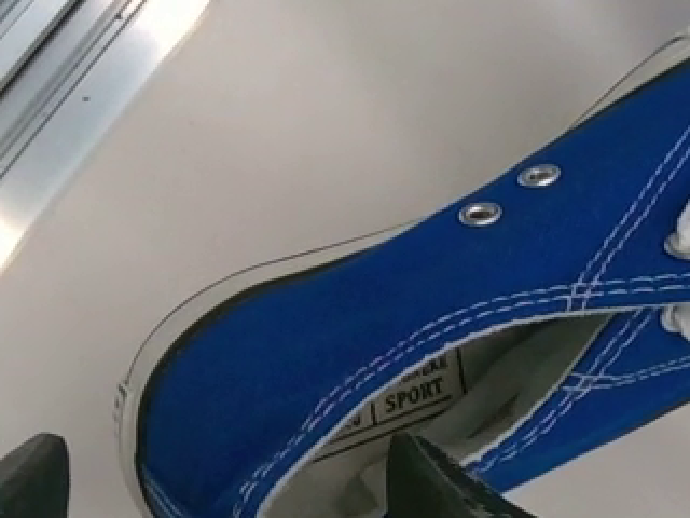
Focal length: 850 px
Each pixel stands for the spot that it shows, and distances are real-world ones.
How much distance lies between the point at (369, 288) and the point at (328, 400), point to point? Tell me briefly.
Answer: Approximately 2.6 centimeters.
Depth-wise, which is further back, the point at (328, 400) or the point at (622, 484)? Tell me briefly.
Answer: The point at (622, 484), by depth.
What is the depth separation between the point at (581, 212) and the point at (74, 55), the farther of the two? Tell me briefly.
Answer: 14.1 centimeters more distance.
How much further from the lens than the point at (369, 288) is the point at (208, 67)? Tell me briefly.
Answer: By about 18.2 centimeters.
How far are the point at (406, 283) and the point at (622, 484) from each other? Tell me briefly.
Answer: Estimated: 36.0 centimeters.
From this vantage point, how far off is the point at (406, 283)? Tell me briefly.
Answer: Around 15.4 centimeters.
